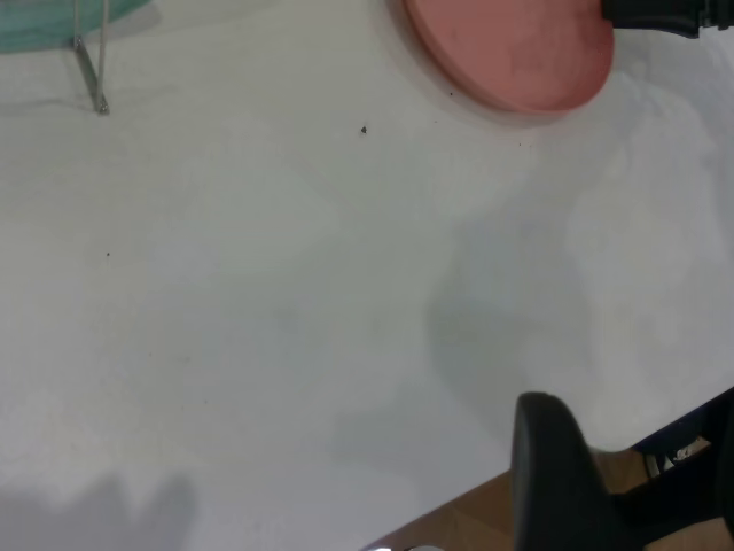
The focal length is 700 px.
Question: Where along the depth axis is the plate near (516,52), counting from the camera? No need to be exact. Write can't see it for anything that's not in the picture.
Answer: 389 millimetres.

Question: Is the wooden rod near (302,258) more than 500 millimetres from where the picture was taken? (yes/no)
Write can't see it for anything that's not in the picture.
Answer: can't see it

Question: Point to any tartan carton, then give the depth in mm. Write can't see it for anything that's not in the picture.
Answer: can't see it

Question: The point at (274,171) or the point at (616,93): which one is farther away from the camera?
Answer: It would be the point at (616,93).

